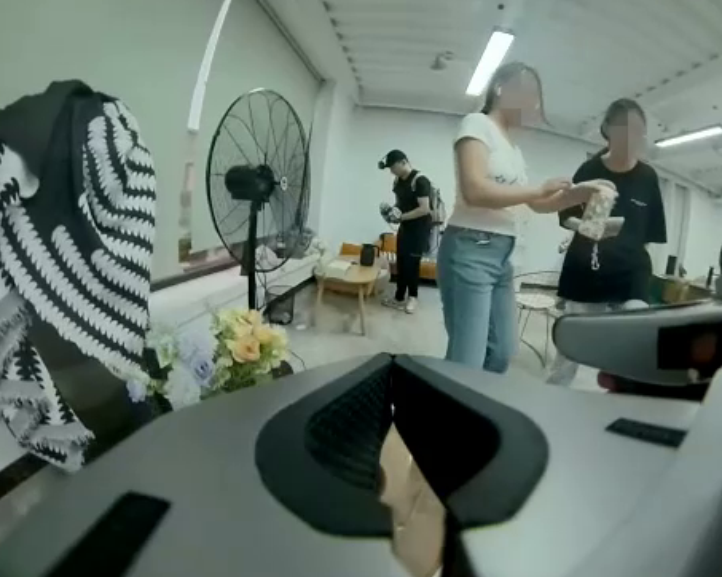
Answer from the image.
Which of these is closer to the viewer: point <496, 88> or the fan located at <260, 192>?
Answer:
point <496, 88>
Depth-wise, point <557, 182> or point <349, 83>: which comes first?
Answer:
point <557, 182>
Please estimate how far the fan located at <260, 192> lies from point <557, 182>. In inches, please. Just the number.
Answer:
43.4
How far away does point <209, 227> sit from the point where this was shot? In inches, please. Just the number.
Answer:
56.5
